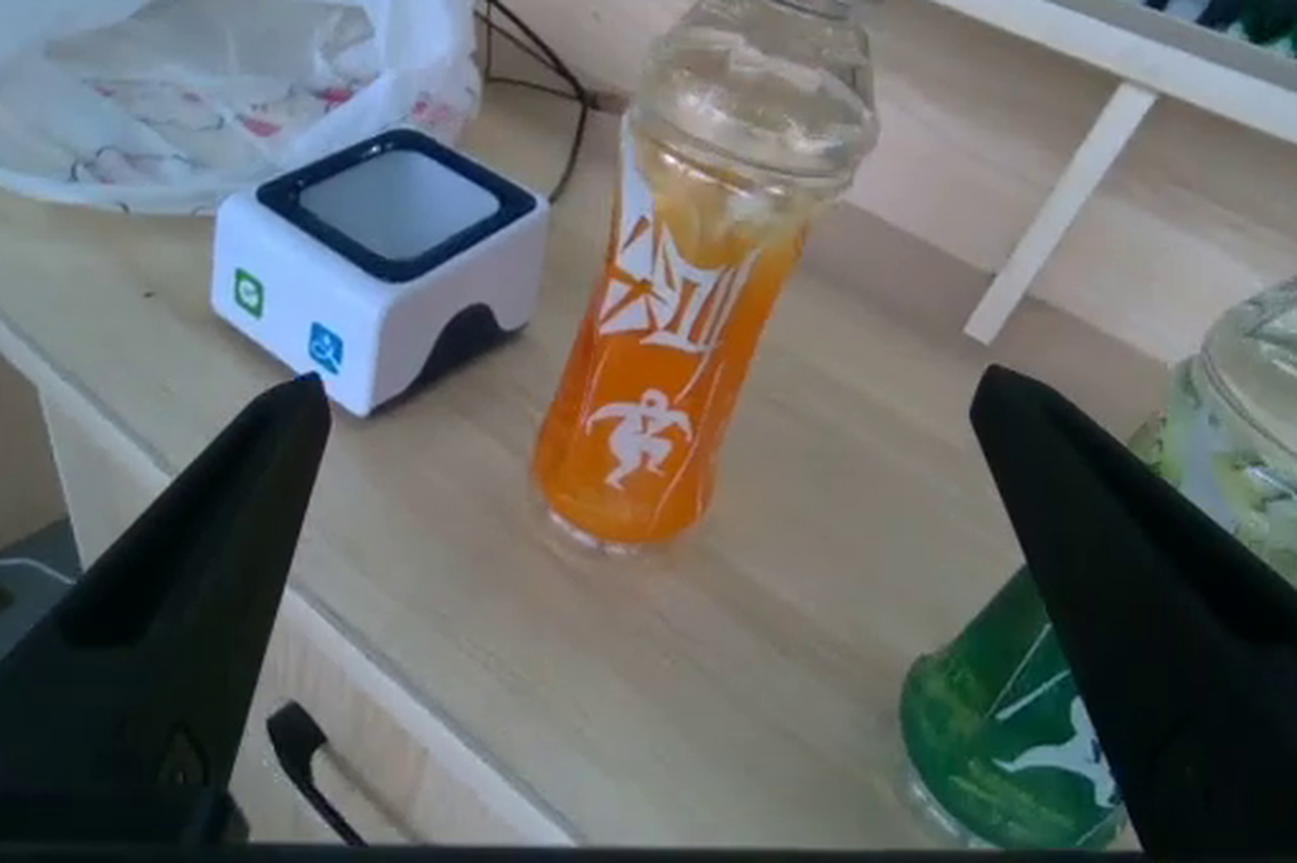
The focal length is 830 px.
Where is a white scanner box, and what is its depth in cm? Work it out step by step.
Location: (376, 250)
Edges: (245, 334), (524, 189)
Span in the image = sqrt((524 - 245)^2 + (334 - 189)^2) = 314 px
Actual span ≈ 13.7 cm
Depth = focal length * actual span / span in the image = 830 * 13.7 / 314 = 36.2 cm
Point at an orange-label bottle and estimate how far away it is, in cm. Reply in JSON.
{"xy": [709, 229], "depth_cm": 22.2}
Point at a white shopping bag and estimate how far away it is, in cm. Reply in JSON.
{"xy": [128, 92], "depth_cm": 51.0}
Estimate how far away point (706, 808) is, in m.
0.258
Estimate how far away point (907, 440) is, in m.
0.416
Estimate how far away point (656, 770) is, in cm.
26.3
